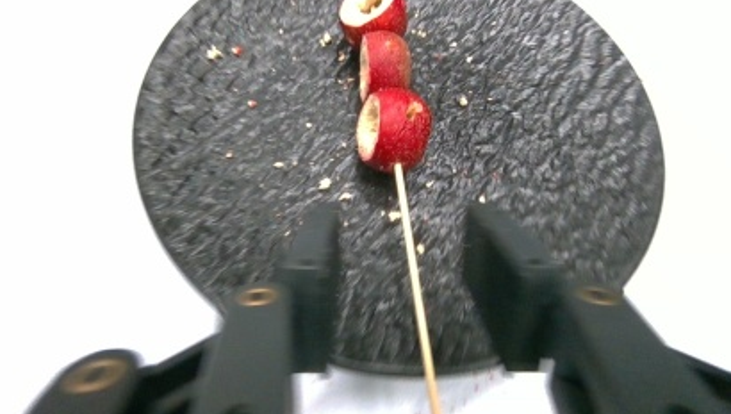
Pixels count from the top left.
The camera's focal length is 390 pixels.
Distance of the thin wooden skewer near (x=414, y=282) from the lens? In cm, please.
12.6cm
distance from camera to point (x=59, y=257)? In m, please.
0.144m
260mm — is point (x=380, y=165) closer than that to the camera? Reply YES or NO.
YES
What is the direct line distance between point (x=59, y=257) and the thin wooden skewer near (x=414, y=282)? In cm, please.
13.3cm
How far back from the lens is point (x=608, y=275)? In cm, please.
13.1cm
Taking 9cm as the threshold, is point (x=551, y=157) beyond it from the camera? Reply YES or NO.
YES
